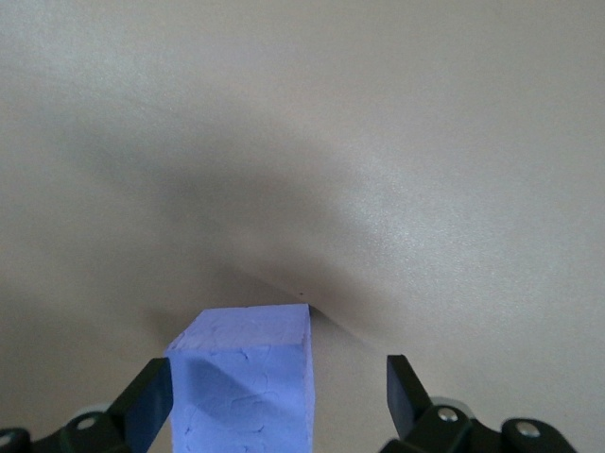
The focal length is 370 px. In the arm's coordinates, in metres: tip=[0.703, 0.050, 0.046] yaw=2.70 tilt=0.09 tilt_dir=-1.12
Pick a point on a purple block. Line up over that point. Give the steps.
Purple block: at (246, 387)
Spot straight below the gripper: (280, 360)
Error right in the picture ≈ -0.014 m
Error up in the picture ≈ -0.006 m
Picture right, in the arm's axes = (cos(yaw), sin(yaw)) = (cos(2.70), sin(2.70)) = (-0.904, 0.427)
Picture up, in the arm's axes = (-sin(yaw), cos(yaw)) = (-0.427, -0.904)
Move = error right × picture right + error up × picture up = -0.014 × (-0.904, 0.427) + (-0.006) × (-0.427, -0.904) = (0.015, -0.001) m
New position = tip + move = (0.703, 0.050) + (0.015, -0.001) = (0.718, 0.049) m
Distance to move = √(0.015² + (-0.001)²) = 0.015 m
Lined up before the move (within 0.02 m)? 0.015 < 0.02, so yes
